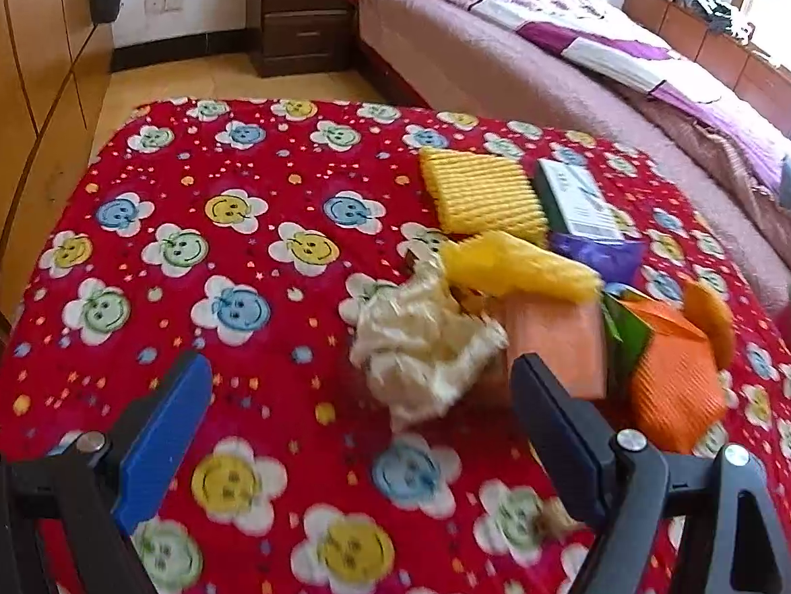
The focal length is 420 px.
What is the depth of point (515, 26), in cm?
107.8
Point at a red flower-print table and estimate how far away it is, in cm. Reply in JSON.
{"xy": [247, 309], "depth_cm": 19.8}
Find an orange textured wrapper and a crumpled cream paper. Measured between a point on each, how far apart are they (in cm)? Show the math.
Orange textured wrapper: pixel (672, 377), depth: about 15.8 cm
Crumpled cream paper: pixel (422, 350), depth: about 15.1 cm
Difference in the image plane: about 13.6 cm
Depth difference = 15.8 - 15.1 = 0.7 cm
Total distance = sqrt(difference in the image plane^2 + depth difference^2) = sqrt(13.6^2 + 0.7^2) = 13.6 cm
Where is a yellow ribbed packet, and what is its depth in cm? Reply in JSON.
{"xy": [480, 195], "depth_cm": 25.8}
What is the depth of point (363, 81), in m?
1.659
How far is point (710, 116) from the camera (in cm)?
67.4
